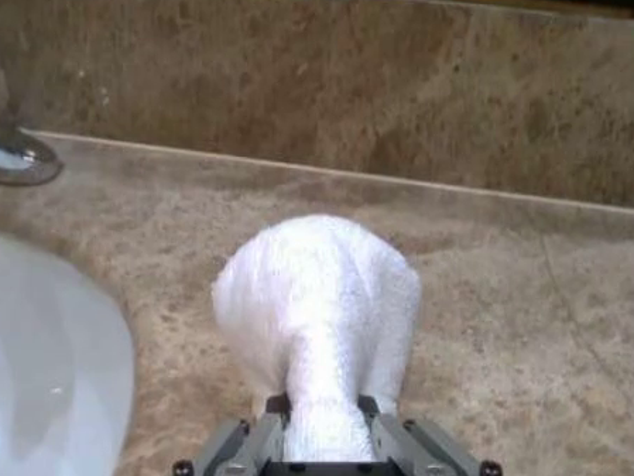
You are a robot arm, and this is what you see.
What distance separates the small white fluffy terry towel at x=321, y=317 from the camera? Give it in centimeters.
The depth is 19.9 centimeters.
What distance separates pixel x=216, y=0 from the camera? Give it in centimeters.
The depth is 38.8 centimeters.
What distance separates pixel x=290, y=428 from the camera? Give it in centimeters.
The depth is 17.1 centimeters.
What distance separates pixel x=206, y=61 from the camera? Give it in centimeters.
The depth is 40.7 centimeters.
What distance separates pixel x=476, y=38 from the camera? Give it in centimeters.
The depth is 37.8 centimeters.
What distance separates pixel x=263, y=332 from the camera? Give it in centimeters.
The depth is 21.0 centimeters.
